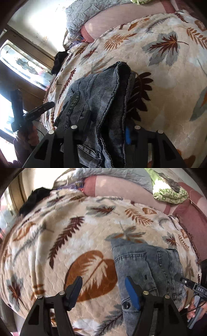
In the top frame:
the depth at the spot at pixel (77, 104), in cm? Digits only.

15.3

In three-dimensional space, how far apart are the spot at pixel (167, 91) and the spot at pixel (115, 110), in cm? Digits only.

10.1

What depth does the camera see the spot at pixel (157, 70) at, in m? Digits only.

0.138

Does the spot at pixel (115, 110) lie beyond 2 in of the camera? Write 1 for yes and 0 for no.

1

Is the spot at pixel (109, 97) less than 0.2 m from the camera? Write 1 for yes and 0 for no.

1

